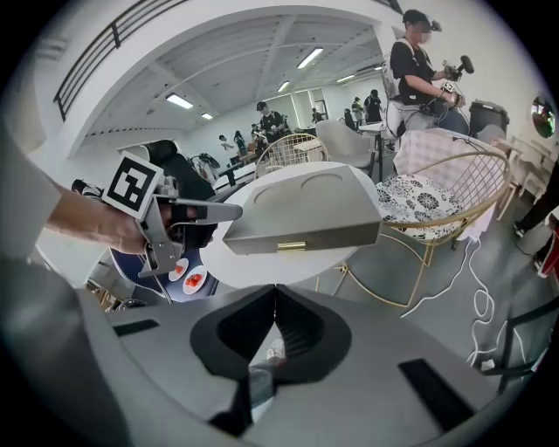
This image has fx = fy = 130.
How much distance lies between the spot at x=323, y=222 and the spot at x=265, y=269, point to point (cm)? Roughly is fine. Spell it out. eleven centimetres
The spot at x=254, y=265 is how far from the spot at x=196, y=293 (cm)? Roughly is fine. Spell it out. forty-seven centimetres
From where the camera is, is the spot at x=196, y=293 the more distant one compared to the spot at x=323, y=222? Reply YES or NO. YES
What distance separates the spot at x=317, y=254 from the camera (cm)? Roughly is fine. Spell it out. eighteen centimetres
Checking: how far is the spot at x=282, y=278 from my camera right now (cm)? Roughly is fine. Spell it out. eighteen centimetres
